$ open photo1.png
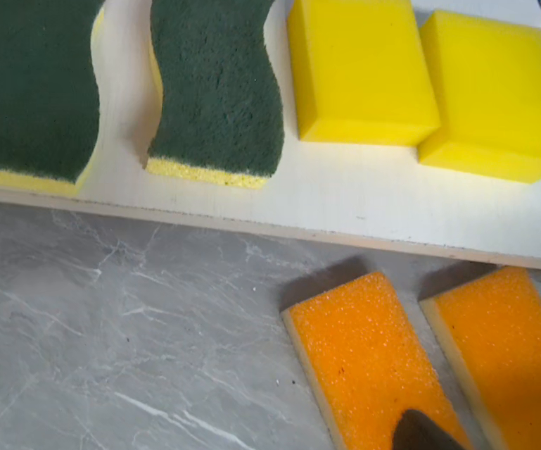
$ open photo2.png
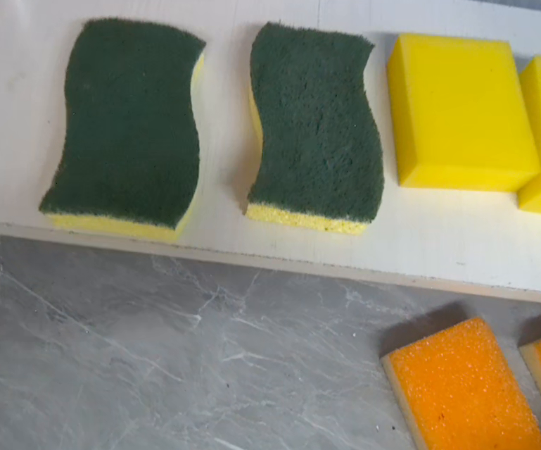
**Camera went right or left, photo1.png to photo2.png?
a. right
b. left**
b. left

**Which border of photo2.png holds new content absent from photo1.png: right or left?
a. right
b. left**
b. left

